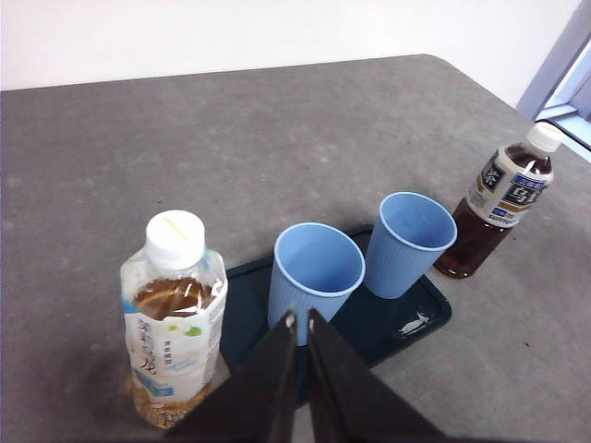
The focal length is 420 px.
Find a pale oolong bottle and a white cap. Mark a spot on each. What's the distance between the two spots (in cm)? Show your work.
Pale oolong bottle: at (173, 281), depth ≈ 23.8 cm
White cap: at (175, 233), depth ≈ 22.9 cm
Gap in the image plane ≈ 2.8 cm
Depth gap = 23.8 − 22.9 = 0.9 cm
Straight-line distance = √(gap in the image plane² + depth gap²) = √(2.8² + 0.9²) = 2.9 cm
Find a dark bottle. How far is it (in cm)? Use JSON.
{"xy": [518, 173], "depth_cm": 43.3}
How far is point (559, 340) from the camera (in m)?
0.513
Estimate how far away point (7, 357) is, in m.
0.362
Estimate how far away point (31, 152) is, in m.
0.535
